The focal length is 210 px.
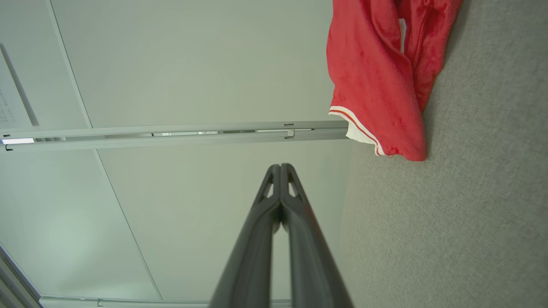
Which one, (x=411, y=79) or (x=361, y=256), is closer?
(x=411, y=79)

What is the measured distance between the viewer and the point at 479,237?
144 millimetres

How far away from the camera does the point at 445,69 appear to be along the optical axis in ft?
0.534

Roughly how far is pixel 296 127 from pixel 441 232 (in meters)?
0.594

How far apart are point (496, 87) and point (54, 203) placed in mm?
1255

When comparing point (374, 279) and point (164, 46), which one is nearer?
point (374, 279)

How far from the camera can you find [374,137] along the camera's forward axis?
233 millimetres

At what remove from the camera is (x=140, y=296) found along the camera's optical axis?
104.3cm

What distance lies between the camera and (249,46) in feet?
2.117

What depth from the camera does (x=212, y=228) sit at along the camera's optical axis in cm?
89.0

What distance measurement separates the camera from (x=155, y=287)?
3.343 ft

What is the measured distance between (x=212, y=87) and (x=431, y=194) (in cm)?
65.1

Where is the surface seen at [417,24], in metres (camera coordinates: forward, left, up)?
(0.162, -0.114, 0.102)

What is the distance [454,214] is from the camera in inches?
6.45

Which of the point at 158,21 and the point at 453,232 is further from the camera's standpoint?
the point at 158,21

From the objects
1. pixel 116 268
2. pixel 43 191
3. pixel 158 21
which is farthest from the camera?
pixel 116 268

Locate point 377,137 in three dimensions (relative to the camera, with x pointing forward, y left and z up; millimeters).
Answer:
(225, -111, 17)

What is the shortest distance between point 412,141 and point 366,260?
0.223 metres

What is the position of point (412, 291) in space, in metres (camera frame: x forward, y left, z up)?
(0.218, -0.148, -0.147)

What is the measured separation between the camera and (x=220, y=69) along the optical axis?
66.4cm

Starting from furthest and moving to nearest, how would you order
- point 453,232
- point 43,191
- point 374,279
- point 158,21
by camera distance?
point 43,191
point 158,21
point 374,279
point 453,232

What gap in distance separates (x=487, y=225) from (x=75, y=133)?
0.993 meters

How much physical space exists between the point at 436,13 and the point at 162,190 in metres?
0.891
